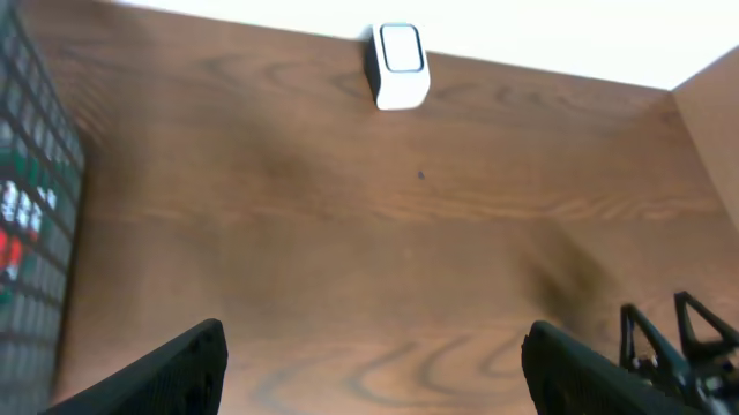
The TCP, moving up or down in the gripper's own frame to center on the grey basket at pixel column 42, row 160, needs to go 4 centimetres down.
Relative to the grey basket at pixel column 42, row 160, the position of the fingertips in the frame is lower.
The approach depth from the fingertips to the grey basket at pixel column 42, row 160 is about 24 centimetres.
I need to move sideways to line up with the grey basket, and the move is 30 centimetres to the left.
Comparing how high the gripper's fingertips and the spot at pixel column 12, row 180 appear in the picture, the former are lower.
